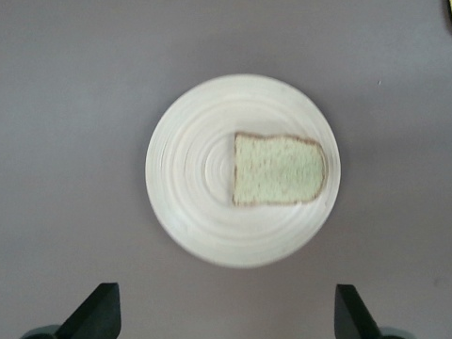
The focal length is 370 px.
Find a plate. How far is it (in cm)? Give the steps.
Location: (189, 166)
Endpoints: (173, 238), (311, 101)
Apparent size = sqrt((311 - 173)^2 + (238 - 101)^2) = 194 px
Actual size: about 31.6 cm
Distance from the camera = focal length * actual size / apparent size = 370 * 31.6 / 194 = 60.3 cm
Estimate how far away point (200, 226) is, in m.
0.608
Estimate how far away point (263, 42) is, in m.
0.578
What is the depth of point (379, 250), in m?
0.649
